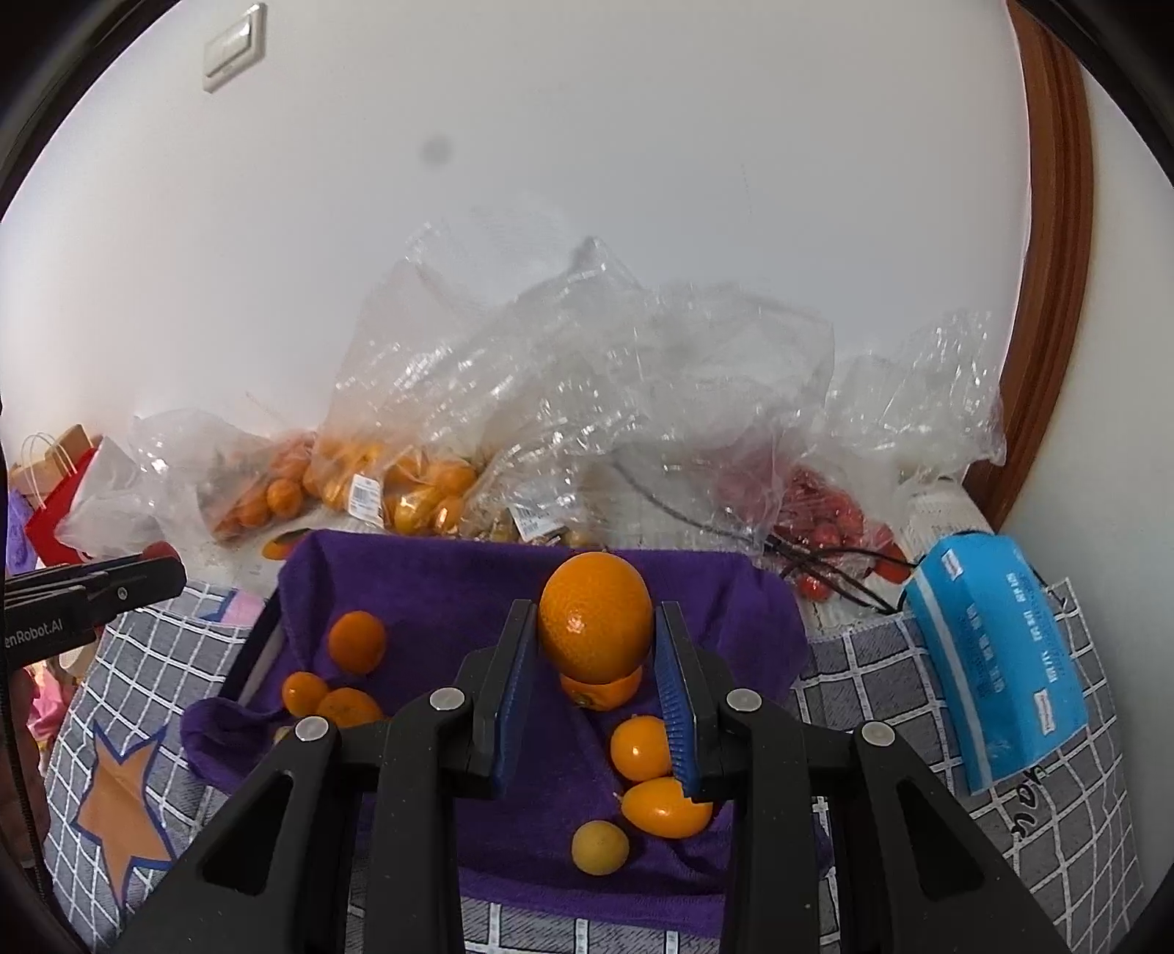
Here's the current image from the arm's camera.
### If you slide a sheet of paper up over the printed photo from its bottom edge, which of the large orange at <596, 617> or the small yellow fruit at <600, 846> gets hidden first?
the small yellow fruit

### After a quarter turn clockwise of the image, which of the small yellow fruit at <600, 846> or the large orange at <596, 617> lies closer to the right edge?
the large orange

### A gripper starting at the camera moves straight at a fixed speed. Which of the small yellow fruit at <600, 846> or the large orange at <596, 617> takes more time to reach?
the small yellow fruit

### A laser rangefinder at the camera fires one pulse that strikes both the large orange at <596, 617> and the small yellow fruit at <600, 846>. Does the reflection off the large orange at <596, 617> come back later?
no

